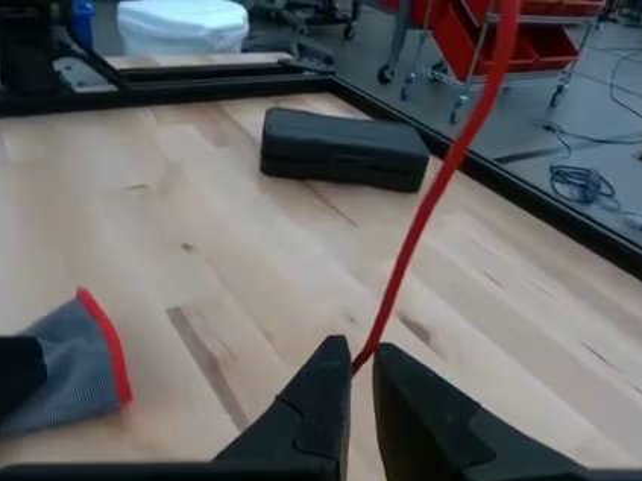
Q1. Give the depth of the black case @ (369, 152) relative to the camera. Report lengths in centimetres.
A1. It's roughly 45.1 cm from the lens.

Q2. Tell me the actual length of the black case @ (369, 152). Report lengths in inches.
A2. Roughly 6.0 in at its longest.

